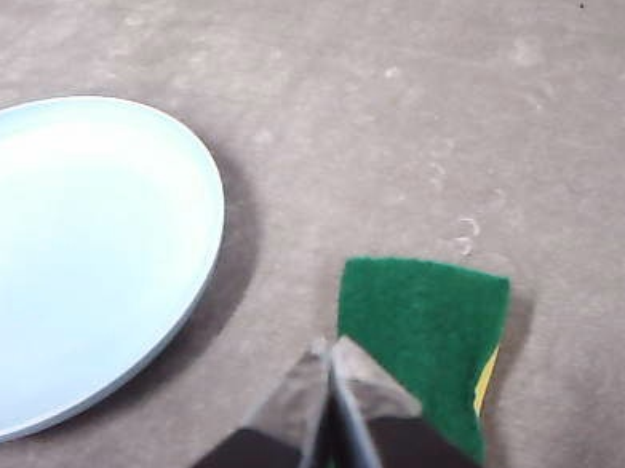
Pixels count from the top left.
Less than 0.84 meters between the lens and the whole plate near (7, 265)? Yes
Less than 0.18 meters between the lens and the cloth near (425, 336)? No
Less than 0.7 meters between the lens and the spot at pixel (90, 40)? Yes
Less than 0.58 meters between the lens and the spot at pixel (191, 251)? Yes
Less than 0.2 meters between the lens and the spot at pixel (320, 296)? No
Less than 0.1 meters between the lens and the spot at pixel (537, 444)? No
